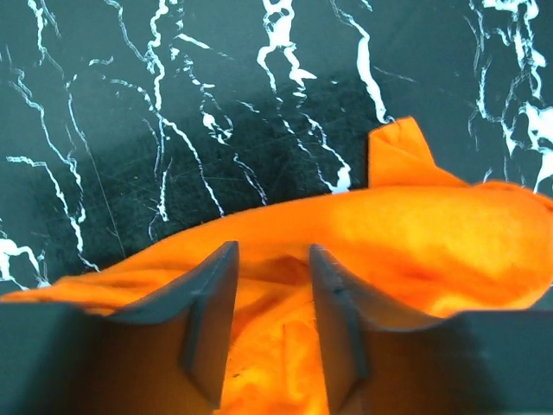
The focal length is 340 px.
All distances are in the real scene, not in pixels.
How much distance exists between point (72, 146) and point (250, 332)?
0.141 metres

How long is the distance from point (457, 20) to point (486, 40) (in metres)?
0.020

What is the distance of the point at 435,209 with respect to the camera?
0.503ft

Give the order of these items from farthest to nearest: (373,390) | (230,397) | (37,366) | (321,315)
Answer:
1. (230,397)
2. (321,315)
3. (373,390)
4. (37,366)

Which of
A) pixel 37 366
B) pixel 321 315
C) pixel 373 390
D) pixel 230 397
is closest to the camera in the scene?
pixel 37 366

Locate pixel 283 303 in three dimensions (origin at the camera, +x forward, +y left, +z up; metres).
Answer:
(0.174, -0.003, -0.048)

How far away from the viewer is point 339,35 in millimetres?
188

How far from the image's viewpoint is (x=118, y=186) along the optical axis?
186 mm

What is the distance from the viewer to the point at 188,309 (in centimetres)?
7.6

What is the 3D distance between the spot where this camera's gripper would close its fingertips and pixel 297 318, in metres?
0.048

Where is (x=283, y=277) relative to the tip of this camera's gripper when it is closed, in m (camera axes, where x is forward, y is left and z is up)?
(0.024, -0.005, -0.015)

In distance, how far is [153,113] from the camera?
0.186 m

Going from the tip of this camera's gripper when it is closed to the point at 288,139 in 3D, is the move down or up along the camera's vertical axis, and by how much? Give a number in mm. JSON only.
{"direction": "up", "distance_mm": 59}

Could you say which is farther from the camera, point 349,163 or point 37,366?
point 349,163

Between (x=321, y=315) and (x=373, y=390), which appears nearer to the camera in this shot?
(x=373, y=390)

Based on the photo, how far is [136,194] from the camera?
187 millimetres

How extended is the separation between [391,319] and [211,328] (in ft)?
0.164

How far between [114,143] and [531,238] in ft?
0.701

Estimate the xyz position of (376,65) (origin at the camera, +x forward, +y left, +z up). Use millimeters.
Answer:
(188, -55, 82)

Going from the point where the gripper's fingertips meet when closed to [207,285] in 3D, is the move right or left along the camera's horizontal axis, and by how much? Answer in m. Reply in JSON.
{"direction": "left", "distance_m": 0.018}

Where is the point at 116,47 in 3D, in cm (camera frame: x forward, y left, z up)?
(18.5, 9.0, 9.1)

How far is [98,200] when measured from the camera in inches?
7.33

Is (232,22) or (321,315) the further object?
(232,22)

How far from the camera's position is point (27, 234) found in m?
0.186

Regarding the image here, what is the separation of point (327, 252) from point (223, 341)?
0.169ft

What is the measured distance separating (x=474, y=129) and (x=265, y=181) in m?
0.123

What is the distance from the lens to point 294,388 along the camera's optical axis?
6.92 inches
